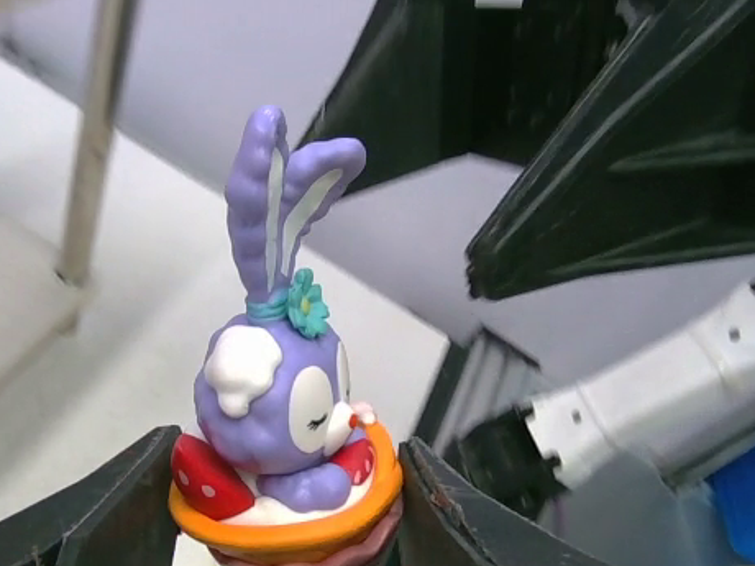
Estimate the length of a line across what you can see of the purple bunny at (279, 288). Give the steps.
Physical size ≈ 6.6 cm
Opposite edges: (277, 497), (281, 112)
Apparent size = sqrt((281 - 277)^2 + (497 - 112)^2) = 385 px
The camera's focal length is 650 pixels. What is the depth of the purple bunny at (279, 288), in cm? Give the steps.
Distance from the camera = focal length * physical size / apparent size = 650 * 6.6 / 385 = 11.1 cm
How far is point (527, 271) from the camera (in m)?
0.14
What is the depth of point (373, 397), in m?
0.69
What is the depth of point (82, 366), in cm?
57.3
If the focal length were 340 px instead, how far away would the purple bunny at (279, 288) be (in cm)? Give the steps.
Distance from the camera = focal length * physical size / apparent size = 340 * 6.6 / 385 = 5.8 cm
